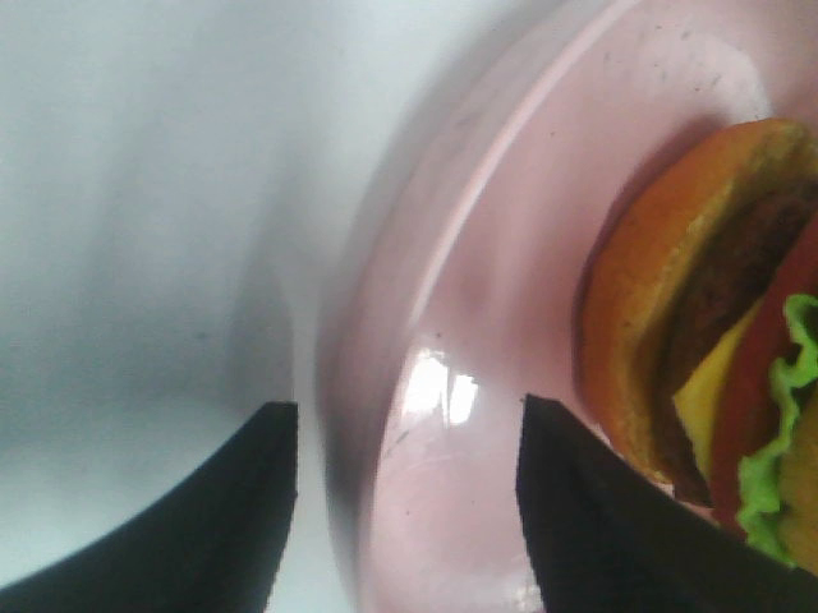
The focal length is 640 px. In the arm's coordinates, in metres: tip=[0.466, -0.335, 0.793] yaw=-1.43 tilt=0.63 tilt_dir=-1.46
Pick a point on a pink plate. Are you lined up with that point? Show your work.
Pink plate: pixel (455, 326)
Spot straight below the gripper: (332, 384)
Gap right in the image ≈ 0.032 m
Gap up in the image ≈ 0.007 m
Image right, in the arm's axes = (cos(yaw), sin(yaw)) = (cos(-1.43), sin(-1.43)) = (0.140, -0.990)
Image up, in the arm's axes = (-sin(yaw), cos(yaw)) = (0.990, 0.140)
Move = gap right × image right + gap up × image up = 0.032 × (0.140, -0.990) + 0.007 × (0.990, 0.140) = (0.011, -0.031) m
Target = tip + move = (0.466, -0.335) + (0.011, -0.031) = (0.477, -0.366) m
Length of the move = √(0.011² + (-0.031)²) = 0.033 m
Lined up (within 0.02 m)? 0.033 ≥ 0.02, so no
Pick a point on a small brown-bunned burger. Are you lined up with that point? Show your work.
Small brown-bunned burger: pixel (699, 307)
Spot straight below the gripper: (332, 384)
Gap right in the image ≈ 0.076 m
Gap up in the image ≈ 0.014 m
Image right, in the arm's axes = (cos(yaw), sin(yaw)) = (cos(-1.43), sin(-1.43)) = (0.140, -0.990)
Image up, in the arm's axes = (-sin(yaw), cos(yaw)) = (0.990, 0.140)
Move = gap right × image right + gap up × image up = 0.076 × (0.140, -0.990) + 0.014 × (0.990, 0.140) = (0.025, -0.073) m
Target = tip + move = (0.466, -0.335) + (0.025, -0.073) = (0.491, -0.408) m
Length of the move = √(0.025² + (-0.073)²) = 0.077 m
Lined up (within 0.02 m)? 0.077 ≥ 0.02, so no
